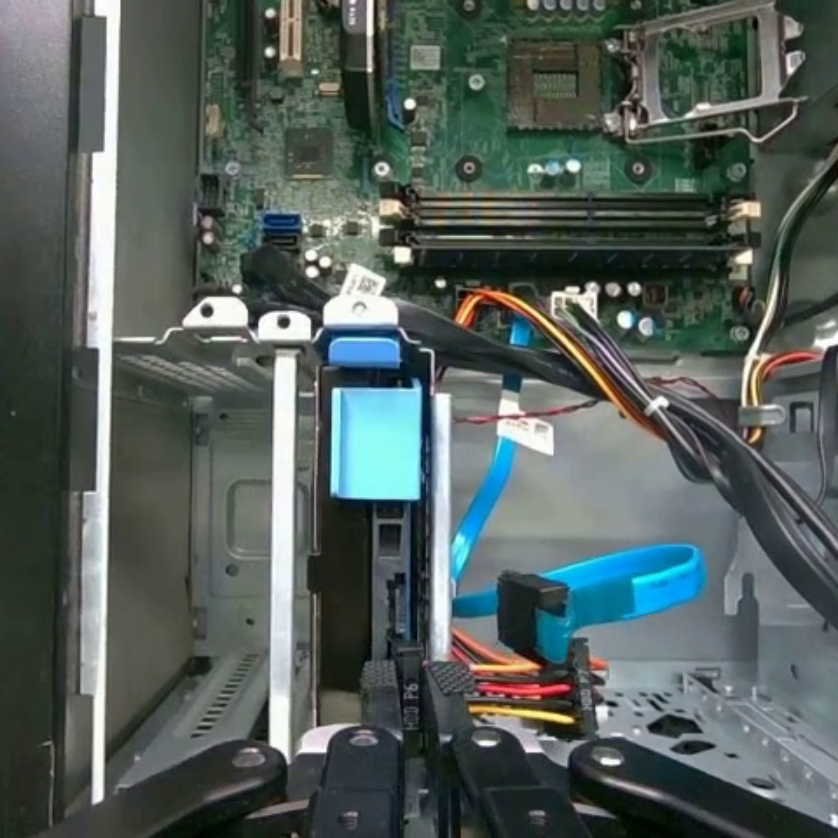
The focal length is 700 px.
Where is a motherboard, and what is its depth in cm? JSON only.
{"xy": [428, 144], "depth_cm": 30.7}
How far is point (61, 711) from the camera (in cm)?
14.8
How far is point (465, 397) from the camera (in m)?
0.311
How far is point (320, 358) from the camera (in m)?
0.173
